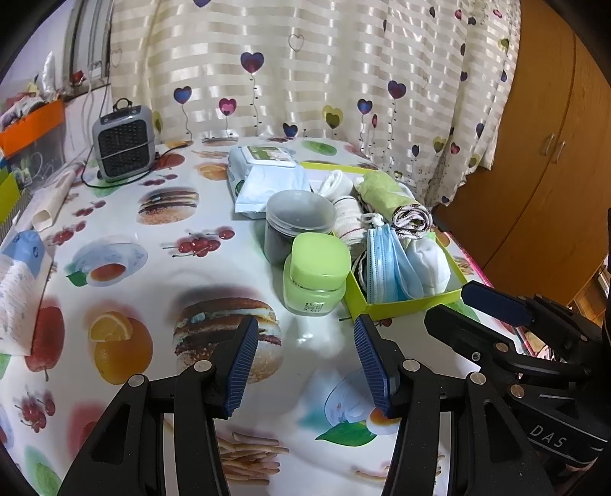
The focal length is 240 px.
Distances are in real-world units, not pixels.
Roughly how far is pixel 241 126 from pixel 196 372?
0.634m

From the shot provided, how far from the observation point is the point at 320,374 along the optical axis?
0.173 meters

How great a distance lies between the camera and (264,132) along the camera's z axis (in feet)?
1.947

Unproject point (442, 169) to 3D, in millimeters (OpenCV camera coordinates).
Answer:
(588, -382, 830)

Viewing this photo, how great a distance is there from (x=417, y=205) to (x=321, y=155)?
1.198 feet

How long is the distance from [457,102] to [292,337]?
38.89 inches

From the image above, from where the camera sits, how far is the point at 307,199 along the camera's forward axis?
0.784 ft

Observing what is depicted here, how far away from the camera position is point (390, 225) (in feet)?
0.712

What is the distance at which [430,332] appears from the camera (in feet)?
0.370

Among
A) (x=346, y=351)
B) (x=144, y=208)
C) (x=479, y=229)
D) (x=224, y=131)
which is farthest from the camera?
(x=479, y=229)

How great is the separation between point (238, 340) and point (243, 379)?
0.017m

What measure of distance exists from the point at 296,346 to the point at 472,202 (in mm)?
1031

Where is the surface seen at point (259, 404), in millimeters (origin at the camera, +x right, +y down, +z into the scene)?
(-33, 107, 147)

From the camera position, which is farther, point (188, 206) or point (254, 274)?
point (188, 206)

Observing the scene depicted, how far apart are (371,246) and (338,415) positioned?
0.497ft

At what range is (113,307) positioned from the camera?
16.9 centimetres

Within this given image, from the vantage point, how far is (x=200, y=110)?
18.00 inches

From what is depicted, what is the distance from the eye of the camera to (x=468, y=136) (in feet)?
2.139

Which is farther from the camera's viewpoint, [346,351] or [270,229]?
[270,229]

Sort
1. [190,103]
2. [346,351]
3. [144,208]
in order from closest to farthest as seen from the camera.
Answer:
[346,351], [144,208], [190,103]

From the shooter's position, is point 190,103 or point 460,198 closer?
point 190,103

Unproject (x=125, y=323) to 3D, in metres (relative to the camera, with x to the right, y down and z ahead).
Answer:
(-0.164, 0.059, 0.163)

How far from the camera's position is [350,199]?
269mm
